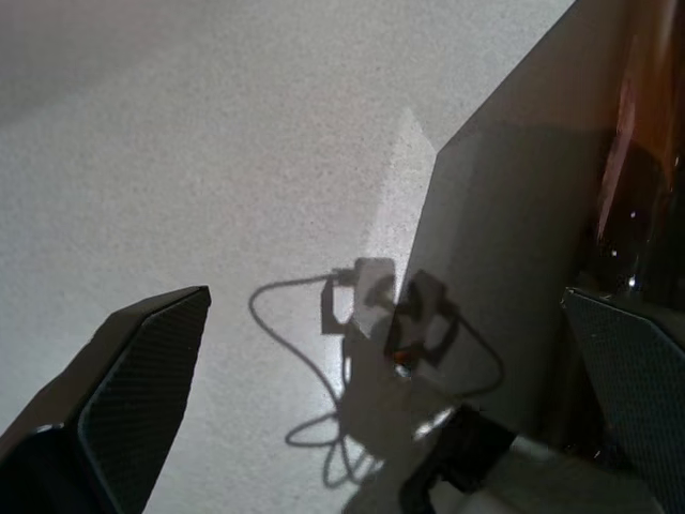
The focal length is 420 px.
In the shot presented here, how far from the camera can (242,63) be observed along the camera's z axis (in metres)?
0.603

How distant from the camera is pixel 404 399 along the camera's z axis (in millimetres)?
514

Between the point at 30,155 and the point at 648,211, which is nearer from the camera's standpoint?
the point at 648,211

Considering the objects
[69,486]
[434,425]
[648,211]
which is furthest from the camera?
[434,425]

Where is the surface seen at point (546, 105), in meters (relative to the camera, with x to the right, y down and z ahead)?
(0.133, -0.100, 0.269)

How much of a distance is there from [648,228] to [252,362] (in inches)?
18.21

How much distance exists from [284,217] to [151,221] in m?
0.188

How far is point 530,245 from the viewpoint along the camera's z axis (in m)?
0.237

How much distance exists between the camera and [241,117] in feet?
1.938

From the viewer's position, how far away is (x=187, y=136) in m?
0.595

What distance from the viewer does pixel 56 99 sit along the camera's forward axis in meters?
0.627

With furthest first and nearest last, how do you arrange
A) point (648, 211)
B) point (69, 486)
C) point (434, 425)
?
point (434, 425), point (648, 211), point (69, 486)

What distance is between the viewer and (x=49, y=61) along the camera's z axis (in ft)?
2.094

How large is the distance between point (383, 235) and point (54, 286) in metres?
0.464

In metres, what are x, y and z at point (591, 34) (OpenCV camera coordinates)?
(0.145, -0.130, 0.239)

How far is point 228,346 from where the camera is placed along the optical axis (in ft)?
1.788

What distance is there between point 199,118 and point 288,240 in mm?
224

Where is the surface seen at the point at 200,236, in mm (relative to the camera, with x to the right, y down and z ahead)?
(-189, -33, 570)

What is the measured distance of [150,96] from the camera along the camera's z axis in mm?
611

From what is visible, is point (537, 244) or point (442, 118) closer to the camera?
point (537, 244)

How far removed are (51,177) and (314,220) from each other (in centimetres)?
39.7

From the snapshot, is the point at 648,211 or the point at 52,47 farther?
the point at 52,47

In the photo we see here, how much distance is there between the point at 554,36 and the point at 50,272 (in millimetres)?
654
